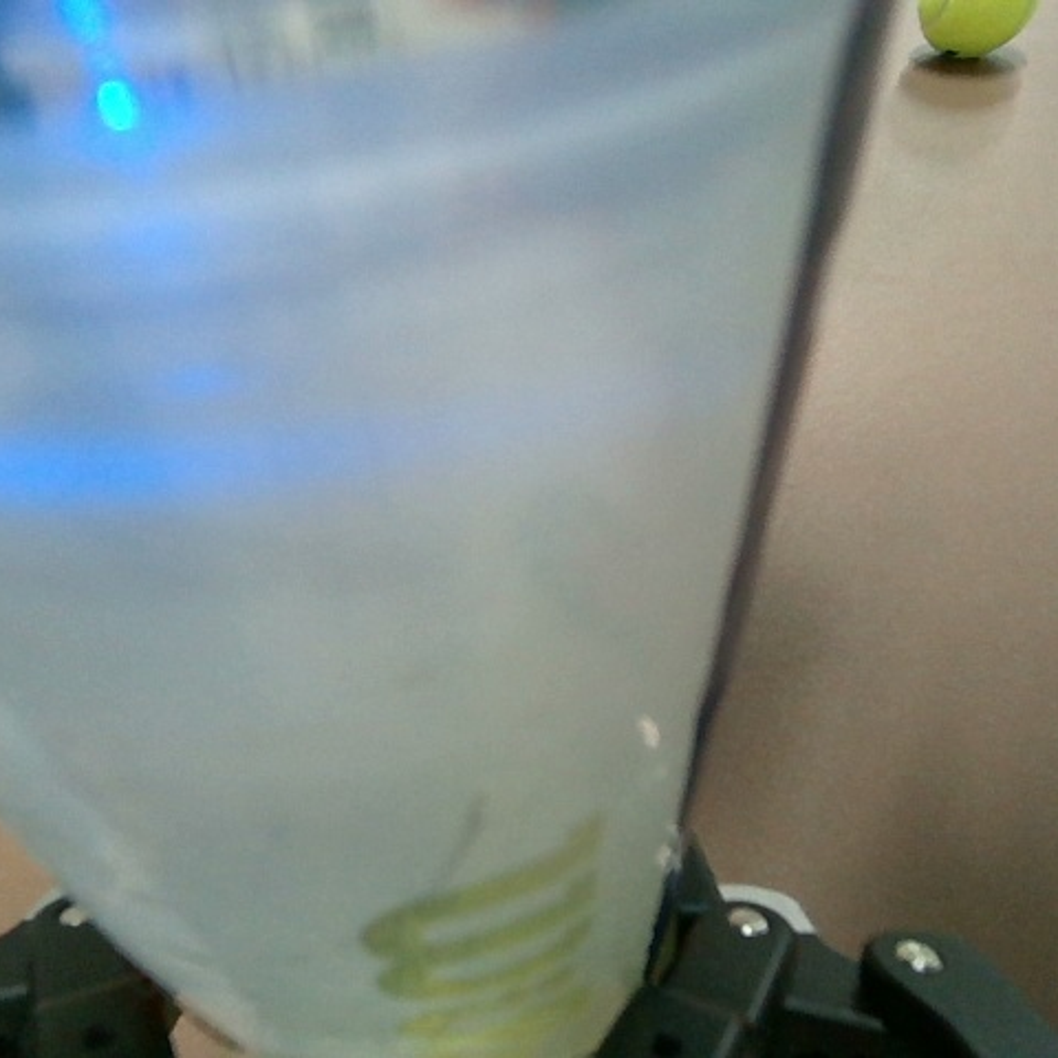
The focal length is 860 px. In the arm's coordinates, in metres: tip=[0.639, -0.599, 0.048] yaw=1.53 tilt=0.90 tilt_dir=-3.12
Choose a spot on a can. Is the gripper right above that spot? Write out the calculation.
Can: at (331, 505)
Going straight down, the gripper lands at: (438, 861)
Gap right in the picture ~ -0.036 m
Gap up in the picture ~ 0.114 m
Picture right, in the arm's axes = (cos(yaw), sin(yaw)) = (cos(1.53), sin(1.53)) = (0.041, 0.999)
Picture up, in the arm's axes = (-sin(yaw), cos(yaw)) = (-0.999, 0.041)
Move = gap right * picture right + gap up * picture up = -0.036 * (0.041, 0.999) + 0.114 * (-0.999, 0.041) = (-0.115, -0.031) m
Target = tip + move = (0.639, -0.599) + (-0.115, -0.031) = (0.524, -0.630) m
Distance to move = sqrt((-0.115)**2 + (-0.031)**2) = 0.119 m
Lined up (within 0.02 m)? 0.119 >= 0.02, so no
